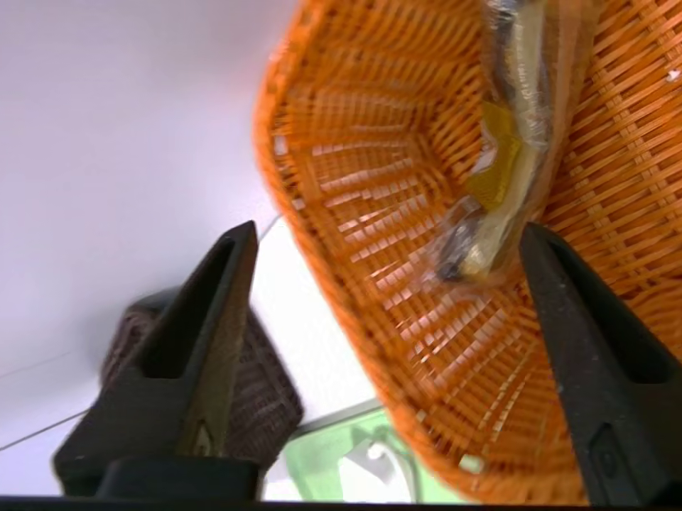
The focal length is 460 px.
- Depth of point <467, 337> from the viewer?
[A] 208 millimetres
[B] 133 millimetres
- [A]
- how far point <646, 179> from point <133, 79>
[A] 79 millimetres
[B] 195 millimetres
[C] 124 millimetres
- [B]
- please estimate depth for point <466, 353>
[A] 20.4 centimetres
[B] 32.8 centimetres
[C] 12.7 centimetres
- [A]
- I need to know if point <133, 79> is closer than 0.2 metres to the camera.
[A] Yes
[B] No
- [A]
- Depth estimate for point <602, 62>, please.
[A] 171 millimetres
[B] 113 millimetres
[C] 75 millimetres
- [A]
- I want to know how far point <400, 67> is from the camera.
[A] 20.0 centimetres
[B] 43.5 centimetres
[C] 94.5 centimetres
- [A]
